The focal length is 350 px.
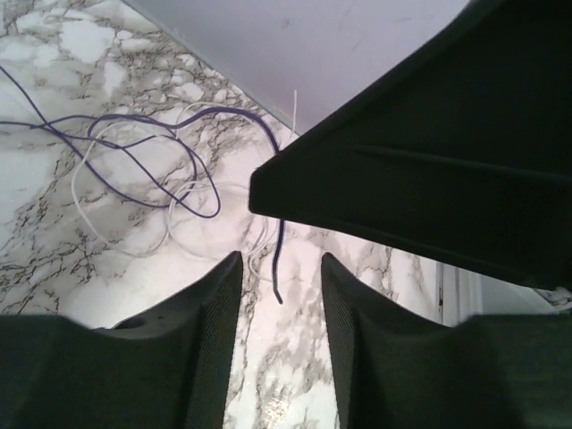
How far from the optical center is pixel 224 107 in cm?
36.3

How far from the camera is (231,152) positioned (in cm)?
33.9

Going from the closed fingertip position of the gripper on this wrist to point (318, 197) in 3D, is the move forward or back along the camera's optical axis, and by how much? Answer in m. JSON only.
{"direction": "back", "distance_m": 0.049}

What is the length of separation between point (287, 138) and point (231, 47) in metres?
0.155

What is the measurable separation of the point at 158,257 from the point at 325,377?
0.162 meters

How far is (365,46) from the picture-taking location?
39.7 centimetres

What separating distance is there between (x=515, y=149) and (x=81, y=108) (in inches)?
11.73

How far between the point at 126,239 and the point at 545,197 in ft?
0.794

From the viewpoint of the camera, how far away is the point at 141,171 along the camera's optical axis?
0.278 metres

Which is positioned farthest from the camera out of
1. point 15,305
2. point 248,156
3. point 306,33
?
point 306,33

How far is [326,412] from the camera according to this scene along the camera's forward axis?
0.267m

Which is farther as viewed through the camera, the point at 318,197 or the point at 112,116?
the point at 112,116

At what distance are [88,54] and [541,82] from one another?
13.38 inches

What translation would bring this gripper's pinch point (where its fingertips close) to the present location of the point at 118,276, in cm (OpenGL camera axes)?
(-10.6, -2.3, -8.3)

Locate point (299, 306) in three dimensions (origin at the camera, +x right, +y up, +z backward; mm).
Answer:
(12, -77, -299)

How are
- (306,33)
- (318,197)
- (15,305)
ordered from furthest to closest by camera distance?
(306,33), (15,305), (318,197)

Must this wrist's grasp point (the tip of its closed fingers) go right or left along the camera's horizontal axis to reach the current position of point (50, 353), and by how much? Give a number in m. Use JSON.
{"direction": "left", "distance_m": 0.016}

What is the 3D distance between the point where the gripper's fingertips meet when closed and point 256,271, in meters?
0.147

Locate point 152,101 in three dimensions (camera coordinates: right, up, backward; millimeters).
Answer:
(-121, 104, -316)

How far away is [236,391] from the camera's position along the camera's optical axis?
0.240 m

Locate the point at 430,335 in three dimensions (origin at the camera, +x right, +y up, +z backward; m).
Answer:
(0.017, -0.014, -0.042)

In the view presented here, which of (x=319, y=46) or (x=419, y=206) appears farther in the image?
(x=319, y=46)

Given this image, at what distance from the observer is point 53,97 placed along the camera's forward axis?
0.266 metres

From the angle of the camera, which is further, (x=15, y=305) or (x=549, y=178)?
(x=15, y=305)

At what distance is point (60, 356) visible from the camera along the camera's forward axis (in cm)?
3.4

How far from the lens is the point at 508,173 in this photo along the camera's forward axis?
0.081m
